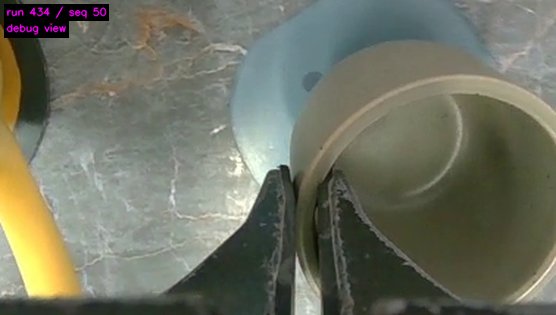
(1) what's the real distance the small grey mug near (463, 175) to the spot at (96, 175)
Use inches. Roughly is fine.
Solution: 4 inches
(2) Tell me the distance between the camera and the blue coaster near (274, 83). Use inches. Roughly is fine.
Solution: 8 inches
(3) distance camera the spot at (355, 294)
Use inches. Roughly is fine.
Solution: 3 inches
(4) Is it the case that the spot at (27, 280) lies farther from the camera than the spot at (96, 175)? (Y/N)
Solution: N
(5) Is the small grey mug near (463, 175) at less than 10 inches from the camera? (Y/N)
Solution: Y
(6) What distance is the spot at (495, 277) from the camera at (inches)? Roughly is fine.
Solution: 6 inches
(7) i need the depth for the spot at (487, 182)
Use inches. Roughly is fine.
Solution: 7 inches
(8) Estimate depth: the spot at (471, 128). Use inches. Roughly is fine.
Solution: 7 inches
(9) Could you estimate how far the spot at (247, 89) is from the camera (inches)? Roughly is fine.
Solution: 8 inches
